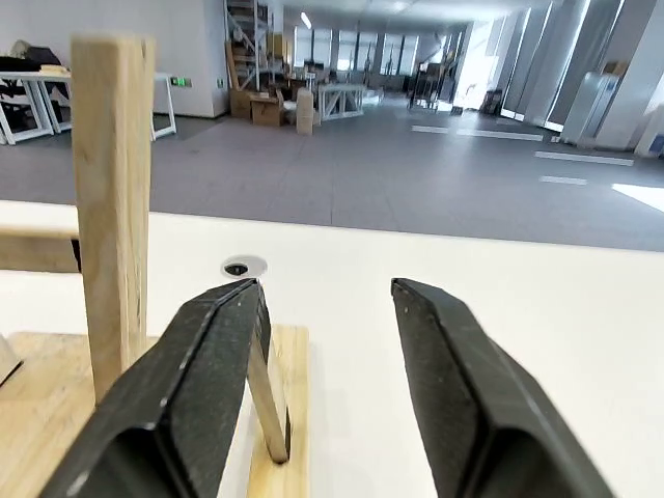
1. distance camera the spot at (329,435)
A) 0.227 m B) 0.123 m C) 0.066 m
A
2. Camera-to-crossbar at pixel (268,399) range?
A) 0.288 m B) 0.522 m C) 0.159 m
C
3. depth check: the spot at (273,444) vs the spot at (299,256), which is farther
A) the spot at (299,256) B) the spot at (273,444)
A
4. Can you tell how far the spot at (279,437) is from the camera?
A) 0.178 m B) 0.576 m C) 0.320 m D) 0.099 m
A
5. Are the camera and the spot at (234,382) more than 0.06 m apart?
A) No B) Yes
B
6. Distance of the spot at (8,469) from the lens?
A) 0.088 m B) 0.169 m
B
